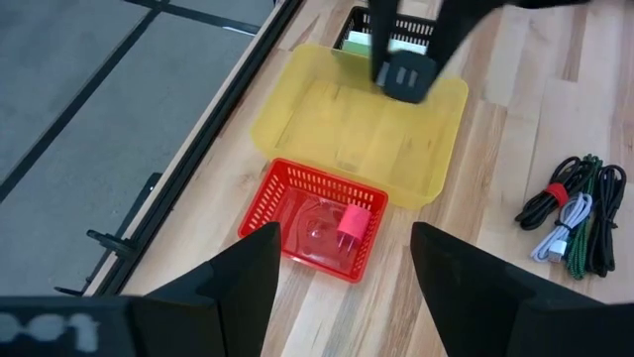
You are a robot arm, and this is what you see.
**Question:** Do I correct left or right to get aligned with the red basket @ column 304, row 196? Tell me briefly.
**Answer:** Left!

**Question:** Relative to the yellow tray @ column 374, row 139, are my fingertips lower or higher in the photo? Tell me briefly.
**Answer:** The fingertips are lower in the photo.

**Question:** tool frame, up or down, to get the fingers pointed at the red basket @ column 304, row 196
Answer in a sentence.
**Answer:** In the end effector's frame, the vertical direction toward the red basket @ column 304, row 196 is down.

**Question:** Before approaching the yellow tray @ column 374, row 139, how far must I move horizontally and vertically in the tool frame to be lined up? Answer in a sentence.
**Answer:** The gripper should go 72 mm to the right and 49 mm down.

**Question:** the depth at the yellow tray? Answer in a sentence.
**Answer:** Its depth is about 483 mm.

